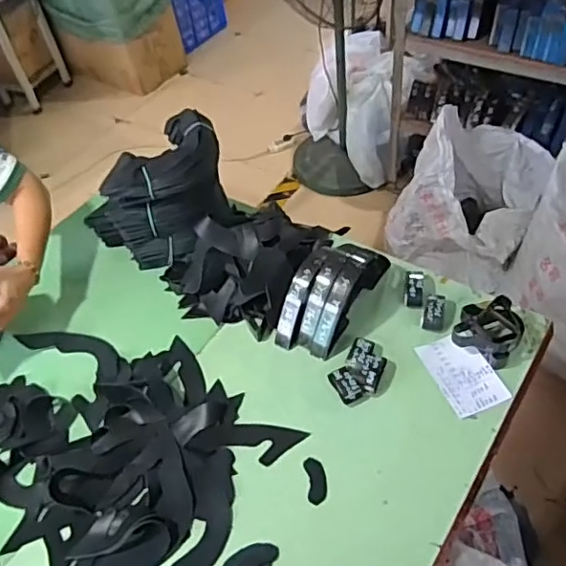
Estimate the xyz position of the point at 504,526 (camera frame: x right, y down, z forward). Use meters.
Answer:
(0.376, 0.413, 0.934)

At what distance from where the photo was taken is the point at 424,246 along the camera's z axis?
1865 millimetres

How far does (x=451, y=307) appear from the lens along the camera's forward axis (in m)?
1.073

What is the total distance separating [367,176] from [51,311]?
150.7 cm

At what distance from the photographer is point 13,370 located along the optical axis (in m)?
1.080

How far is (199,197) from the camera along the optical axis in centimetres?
112.8

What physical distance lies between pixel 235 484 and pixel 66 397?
0.359 metres

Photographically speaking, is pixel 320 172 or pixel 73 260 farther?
pixel 320 172

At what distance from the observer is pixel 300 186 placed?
249.4 centimetres

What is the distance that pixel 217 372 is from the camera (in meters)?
1.031

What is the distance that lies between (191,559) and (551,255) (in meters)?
1.272

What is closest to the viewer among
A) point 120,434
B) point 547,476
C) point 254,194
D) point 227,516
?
point 227,516

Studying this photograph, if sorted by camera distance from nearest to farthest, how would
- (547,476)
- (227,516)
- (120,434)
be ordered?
(227,516), (120,434), (547,476)

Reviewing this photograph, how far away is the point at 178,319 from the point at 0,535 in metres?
0.455

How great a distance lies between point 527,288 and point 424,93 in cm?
75.0

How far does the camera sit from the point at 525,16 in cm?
157.7

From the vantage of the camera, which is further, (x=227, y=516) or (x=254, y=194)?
(x=254, y=194)

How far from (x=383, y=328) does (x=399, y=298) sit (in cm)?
7.7

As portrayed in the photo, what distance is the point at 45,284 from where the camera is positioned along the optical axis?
4.040 ft

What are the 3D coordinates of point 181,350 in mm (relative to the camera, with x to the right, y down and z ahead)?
(-187, 126, 1069)

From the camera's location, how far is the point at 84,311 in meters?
1.163

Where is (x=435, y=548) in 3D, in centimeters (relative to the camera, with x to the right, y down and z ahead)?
(21.4, 37.2, 77.7)
